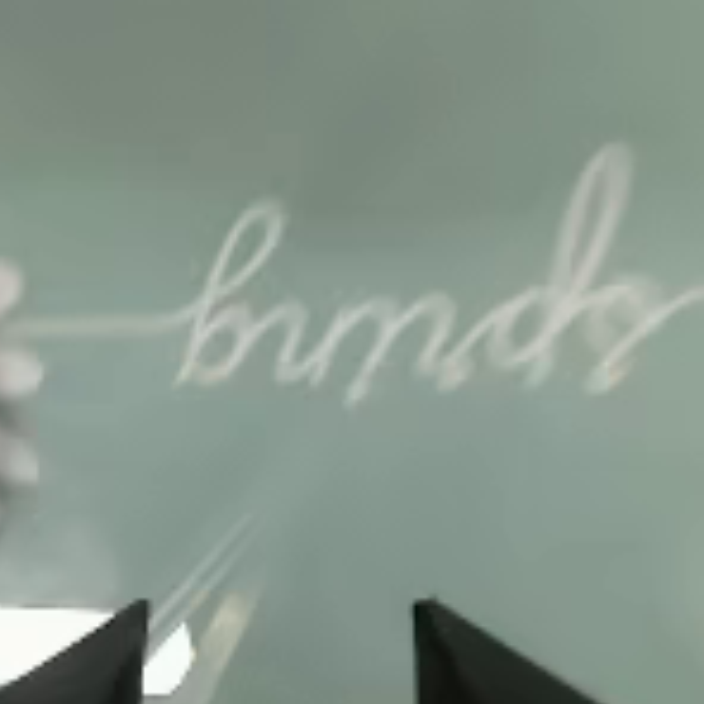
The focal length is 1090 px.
So how far away from us is the spot at x=83, y=449 in this picture?
[A] 71.7 centimeters
[B] 43.4 centimeters
[C] 26.2 centimeters
[C] 26.2 centimeters
How far does the spot at x=449, y=59 lie from the point of view of this shot?
[A] 12.6 centimeters
[B] 21.5 centimeters
[B] 21.5 centimeters
I need to know: is the spot at x=440, y=11 over 10 centimeters from the camera?
[A] No
[B] Yes
[B] Yes
the depth at the spot at x=45, y=264?
[A] 25.0 centimeters
[B] 15.6 centimeters
[A] 25.0 centimeters
How far is the spot at x=49, y=168 from me, looking through this camera?
[A] 12.3 centimeters
[B] 24.2 centimeters
[B] 24.2 centimeters
what is distance of the spot at x=287, y=283 to the camera
[A] 16.7 centimeters
[B] 23.5 centimeters
[C] 32.9 centimeters
[B] 23.5 centimeters
What's the depth to the spot at x=249, y=359?
[A] 24.2 centimeters
[B] 69.6 centimeters
[C] 41.1 centimeters
[A] 24.2 centimeters
